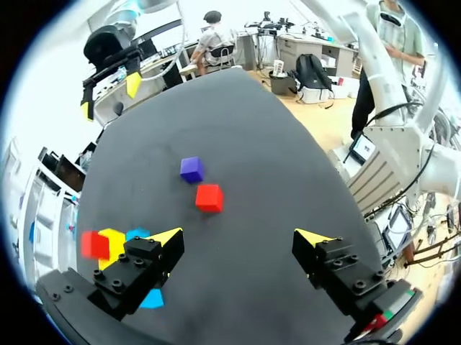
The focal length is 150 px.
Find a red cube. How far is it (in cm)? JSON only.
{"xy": [210, 197], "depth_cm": 20.2}
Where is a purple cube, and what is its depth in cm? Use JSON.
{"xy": [191, 165], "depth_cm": 23.6}
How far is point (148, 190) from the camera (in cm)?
26.2
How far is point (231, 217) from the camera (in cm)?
21.5
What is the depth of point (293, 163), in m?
0.246
